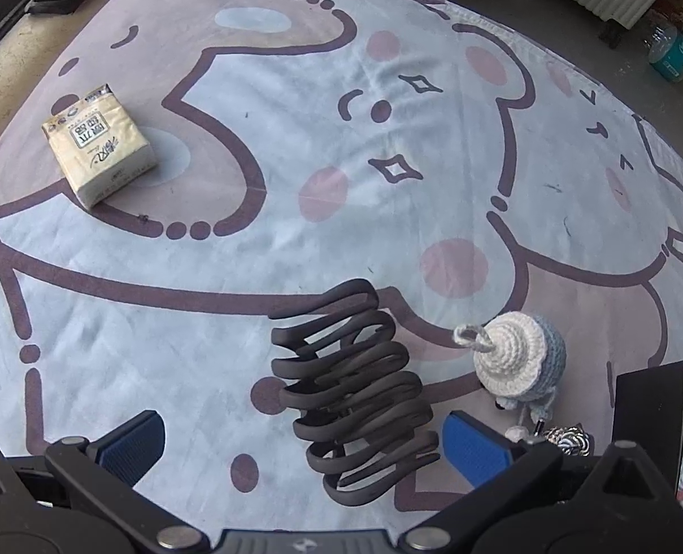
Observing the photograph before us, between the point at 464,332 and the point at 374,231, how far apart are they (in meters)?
0.093

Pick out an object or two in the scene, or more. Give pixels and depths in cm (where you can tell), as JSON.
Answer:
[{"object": "tissue pack", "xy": [98, 143], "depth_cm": 21.6}, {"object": "dark wavy coil rack", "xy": [355, 390], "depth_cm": 18.3}, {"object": "water bottle", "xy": [671, 52]}]

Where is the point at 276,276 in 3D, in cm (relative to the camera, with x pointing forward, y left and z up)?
(23.5, 3.6, 0.1)

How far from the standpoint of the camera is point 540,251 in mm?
289

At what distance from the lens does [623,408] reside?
0.255m

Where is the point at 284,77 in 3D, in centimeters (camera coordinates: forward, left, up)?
(29.2, 4.0, 15.2)

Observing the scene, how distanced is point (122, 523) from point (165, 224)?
0.202 meters

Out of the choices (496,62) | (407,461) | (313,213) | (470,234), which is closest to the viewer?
(407,461)

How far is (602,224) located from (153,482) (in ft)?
1.279

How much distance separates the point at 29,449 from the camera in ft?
0.563

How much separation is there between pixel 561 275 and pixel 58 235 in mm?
347

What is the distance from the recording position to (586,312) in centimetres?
28.3

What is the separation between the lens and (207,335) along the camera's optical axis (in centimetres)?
21.6

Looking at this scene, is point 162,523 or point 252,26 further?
point 252,26

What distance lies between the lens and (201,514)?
183 mm

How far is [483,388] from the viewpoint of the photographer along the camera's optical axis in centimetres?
24.1

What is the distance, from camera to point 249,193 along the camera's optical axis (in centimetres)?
25.0

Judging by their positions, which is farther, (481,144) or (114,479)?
(481,144)
